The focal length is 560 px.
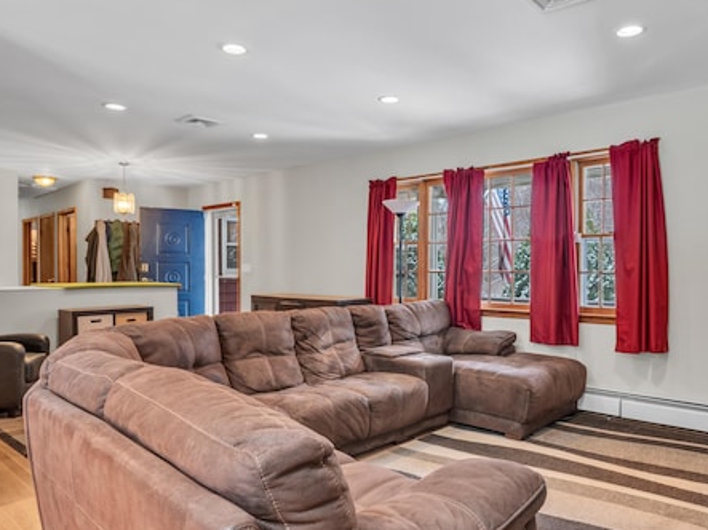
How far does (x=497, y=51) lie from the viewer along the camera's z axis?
330cm

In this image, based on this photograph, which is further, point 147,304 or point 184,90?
point 147,304

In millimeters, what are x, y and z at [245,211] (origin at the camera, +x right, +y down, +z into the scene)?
(-1499, -742, 8031)

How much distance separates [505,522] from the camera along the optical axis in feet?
4.53

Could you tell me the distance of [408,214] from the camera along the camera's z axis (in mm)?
5847

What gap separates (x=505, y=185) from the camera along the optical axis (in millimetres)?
5070

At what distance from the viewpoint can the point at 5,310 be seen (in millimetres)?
5477

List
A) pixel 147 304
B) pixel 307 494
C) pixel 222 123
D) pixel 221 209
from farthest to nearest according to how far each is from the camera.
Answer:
1. pixel 221 209
2. pixel 147 304
3. pixel 222 123
4. pixel 307 494

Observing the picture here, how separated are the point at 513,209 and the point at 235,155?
3259 millimetres

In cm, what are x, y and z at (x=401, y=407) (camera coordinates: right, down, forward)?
(31, 91, 356)

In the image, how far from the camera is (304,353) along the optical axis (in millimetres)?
3806

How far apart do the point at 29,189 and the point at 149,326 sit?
290 inches

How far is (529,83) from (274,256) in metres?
4.43

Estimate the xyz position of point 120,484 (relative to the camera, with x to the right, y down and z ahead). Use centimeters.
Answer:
(-53, 51, 133)

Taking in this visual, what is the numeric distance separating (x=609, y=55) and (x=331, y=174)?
3.86 meters

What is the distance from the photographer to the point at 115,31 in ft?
10.4

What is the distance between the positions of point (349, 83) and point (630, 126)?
218cm

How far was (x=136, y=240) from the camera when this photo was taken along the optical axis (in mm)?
8405

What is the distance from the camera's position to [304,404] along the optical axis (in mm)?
3161

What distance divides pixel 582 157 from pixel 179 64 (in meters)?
3.09

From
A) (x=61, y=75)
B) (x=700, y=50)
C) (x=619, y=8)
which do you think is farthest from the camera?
(x=61, y=75)

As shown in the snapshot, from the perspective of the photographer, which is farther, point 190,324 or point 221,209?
point 221,209
